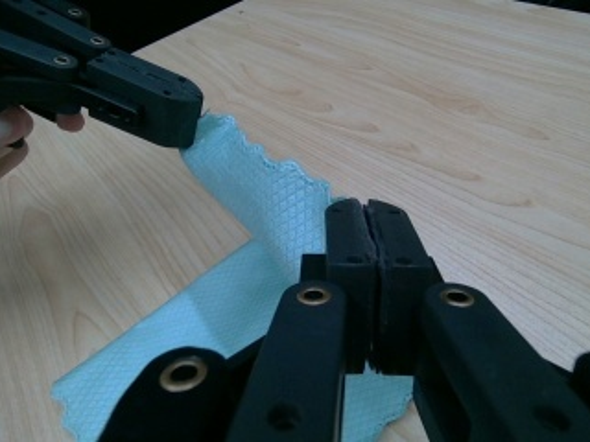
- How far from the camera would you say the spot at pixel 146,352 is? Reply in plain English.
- It's about 20.5 cm away.
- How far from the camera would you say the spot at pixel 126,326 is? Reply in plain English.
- It's about 22.2 cm away.
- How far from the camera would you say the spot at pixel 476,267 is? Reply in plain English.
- It's about 19.6 cm away.
